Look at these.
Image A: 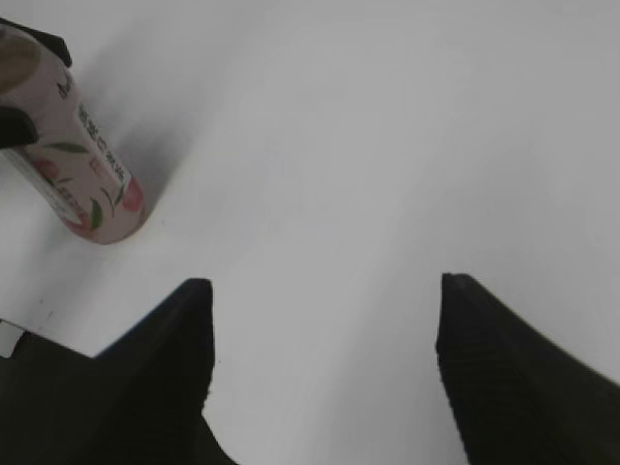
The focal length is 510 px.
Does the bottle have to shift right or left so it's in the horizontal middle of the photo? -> right
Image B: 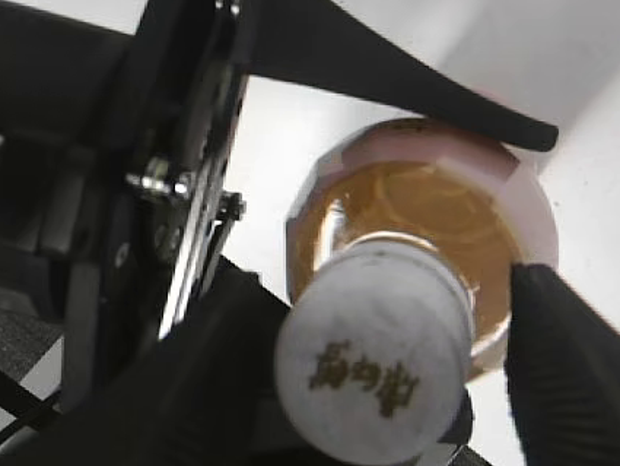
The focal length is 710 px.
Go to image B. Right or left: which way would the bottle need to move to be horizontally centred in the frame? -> left
